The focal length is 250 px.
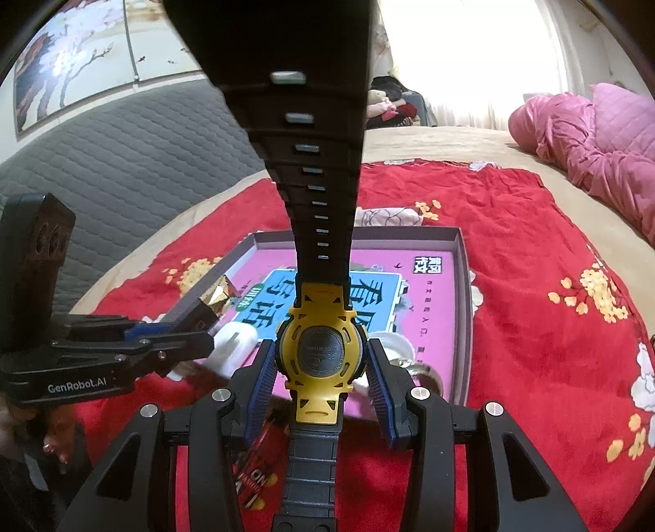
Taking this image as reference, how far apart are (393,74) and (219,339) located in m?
2.92

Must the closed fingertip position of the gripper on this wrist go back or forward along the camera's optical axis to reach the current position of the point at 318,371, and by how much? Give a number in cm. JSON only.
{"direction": "back", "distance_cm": 2.4}

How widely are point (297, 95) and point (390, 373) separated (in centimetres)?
9.4

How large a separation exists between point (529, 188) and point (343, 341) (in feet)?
1.75

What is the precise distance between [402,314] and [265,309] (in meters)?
0.14

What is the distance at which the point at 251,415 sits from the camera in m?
0.07

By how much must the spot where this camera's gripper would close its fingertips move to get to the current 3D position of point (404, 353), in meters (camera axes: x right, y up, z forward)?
(0.056, -0.015, 0.037)

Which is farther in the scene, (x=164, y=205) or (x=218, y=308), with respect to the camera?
(x=164, y=205)

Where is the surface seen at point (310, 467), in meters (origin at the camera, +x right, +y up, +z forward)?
(-0.005, -0.071, 0.077)

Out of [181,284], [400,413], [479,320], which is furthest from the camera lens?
[181,284]

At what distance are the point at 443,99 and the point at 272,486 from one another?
117.60 inches

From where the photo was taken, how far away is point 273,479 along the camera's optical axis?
0.429 feet

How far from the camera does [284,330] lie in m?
0.11

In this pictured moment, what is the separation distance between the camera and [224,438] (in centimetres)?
6.4

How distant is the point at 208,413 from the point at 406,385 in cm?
7.0

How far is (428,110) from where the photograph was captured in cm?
202.8

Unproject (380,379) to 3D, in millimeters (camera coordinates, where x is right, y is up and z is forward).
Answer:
(22, -38, 90)

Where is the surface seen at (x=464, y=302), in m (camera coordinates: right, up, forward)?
(0.118, -0.018, 0.187)

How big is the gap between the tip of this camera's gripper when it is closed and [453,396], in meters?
0.10

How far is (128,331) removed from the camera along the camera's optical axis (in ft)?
0.45

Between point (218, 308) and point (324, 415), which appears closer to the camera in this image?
point (324, 415)

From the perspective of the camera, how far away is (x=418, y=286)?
241 millimetres

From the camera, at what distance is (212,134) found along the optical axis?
876 mm

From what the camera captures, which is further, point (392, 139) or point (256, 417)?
point (392, 139)

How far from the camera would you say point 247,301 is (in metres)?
0.29

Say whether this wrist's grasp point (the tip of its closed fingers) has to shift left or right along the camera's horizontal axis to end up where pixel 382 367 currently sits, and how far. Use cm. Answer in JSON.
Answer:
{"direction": "right", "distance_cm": 2.2}

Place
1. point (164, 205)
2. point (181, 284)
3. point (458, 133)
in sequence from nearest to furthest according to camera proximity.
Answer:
1. point (181, 284)
2. point (164, 205)
3. point (458, 133)
